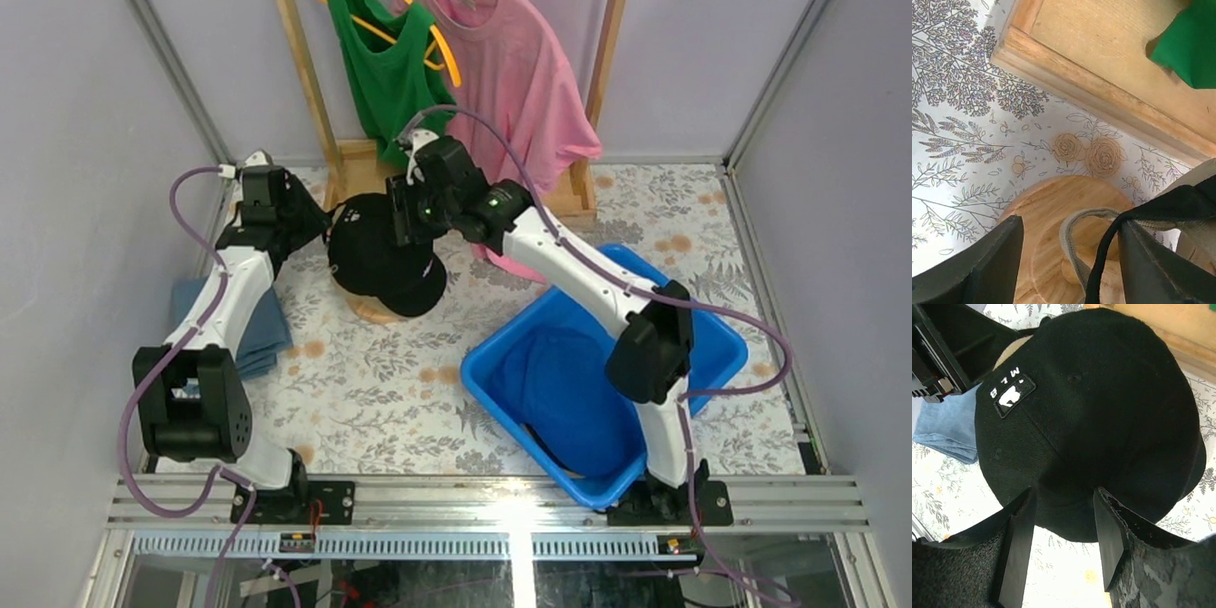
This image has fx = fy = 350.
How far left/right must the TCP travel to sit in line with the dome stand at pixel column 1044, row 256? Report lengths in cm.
Roughly 2.4 cm to the left.

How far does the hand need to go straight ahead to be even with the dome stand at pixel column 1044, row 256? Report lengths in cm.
Something like 6.0 cm.

